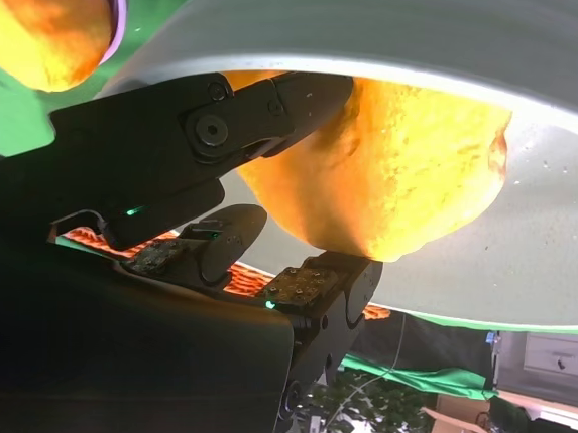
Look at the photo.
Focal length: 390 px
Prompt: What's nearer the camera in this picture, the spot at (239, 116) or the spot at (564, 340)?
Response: the spot at (239, 116)

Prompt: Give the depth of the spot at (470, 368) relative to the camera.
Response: 42.0 inches

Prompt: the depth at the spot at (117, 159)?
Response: 2.8 inches

